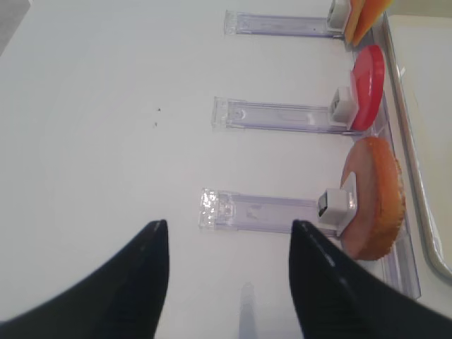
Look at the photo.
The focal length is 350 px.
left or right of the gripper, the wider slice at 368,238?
Pretty sure it's right.
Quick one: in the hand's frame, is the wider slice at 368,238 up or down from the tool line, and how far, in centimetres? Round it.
You'd move 7 cm down.
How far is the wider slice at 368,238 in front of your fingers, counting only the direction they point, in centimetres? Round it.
Looks like 10 cm.
